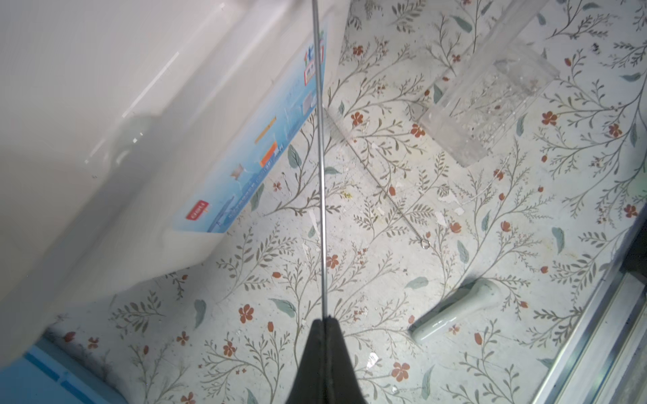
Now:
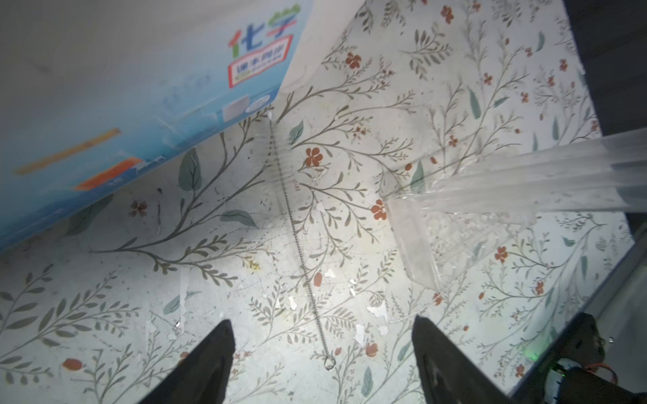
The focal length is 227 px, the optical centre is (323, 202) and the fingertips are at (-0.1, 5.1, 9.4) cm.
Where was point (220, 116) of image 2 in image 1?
[302, 109]
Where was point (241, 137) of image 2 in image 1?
[311, 127]
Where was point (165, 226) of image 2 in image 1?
[292, 190]
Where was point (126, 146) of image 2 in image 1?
[273, 129]
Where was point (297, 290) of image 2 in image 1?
[381, 202]
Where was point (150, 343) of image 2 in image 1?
[308, 256]
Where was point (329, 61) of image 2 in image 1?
[343, 60]
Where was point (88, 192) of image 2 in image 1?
[262, 169]
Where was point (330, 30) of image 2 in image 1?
[337, 42]
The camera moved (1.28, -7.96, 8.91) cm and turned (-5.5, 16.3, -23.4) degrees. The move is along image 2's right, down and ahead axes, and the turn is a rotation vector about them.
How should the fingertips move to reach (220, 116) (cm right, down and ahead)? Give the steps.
Match in image 1: (302, 109)
Lens distortion: small, but non-square pixels can throw off triangulation
Estimated depth ≈ 12.2 cm
Right of the camera ≈ -5.6 cm
Down from the camera ≈ -4.3 cm
From the fingertips = (right, down, depth) − fingertips = (-5.6, -4.3, 12.2) − (-0.1, 5.1, 9.4) = (-5.5, -9.4, 2.8) cm
Between the fingers? no
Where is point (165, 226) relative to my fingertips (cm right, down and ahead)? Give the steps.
Match in image 1: (292, 190)
Lens distortion: small
With the camera's turn undone = (292, 190) rotated by (5.5, -16.3, 23.4) degrees = (236, 140)
Parallax in y = 140 − 226 = -86 px
Pixels from centre = 140 − 202 = -62 px
Depth = (focal length × move down − pixels from centre × move ahead) / parallax = (227 × (-7.96) − (-62) × 8.91) / (-86) = (-1806.92 − (-552.42)) / (-86) = -1254.5 / (-86) = 14.6 cm
Right of the camera = (x − centre x) × depth / focal length = (165 − 323) × 14.6 / 227 = -10.2 cm
Down from the camera = (y − centre y) × depth / focal length = (226 − 202) × 14.6 / 227 = 1.5 cm
From the fingertips = (right, down, depth) − fingertips = (-10.2, 1.5, 14.6) − (-0.1, 5.1, 9.4) = (-10.1, -3.6, 5.2) cm
Between the fingers? no
